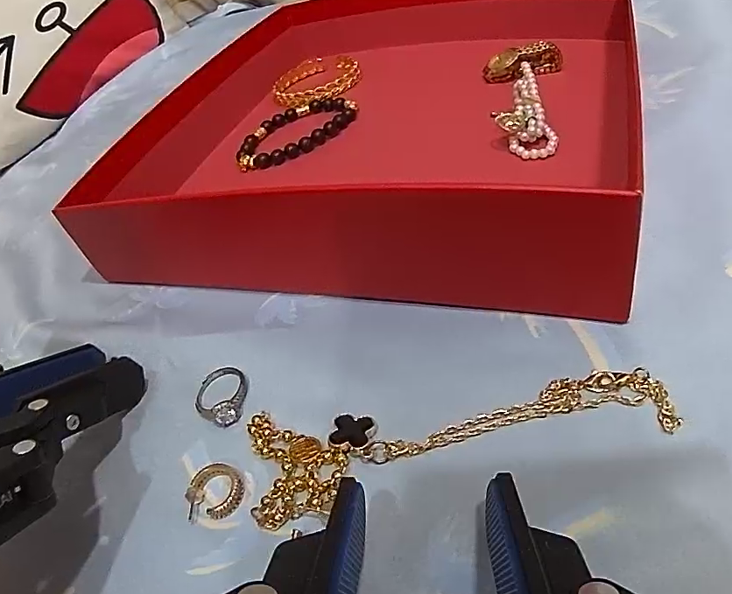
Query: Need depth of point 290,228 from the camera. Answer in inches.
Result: That's 6.8 in.
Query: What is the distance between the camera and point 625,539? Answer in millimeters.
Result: The depth is 109 mm.
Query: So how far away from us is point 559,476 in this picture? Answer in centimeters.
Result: About 12.6 cm from the camera.
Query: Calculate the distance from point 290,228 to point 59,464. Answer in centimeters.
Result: Roughly 12.8 cm.
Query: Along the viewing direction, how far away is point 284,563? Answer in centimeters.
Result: Depth: 8.9 cm.
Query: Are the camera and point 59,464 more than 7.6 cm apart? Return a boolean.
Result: True
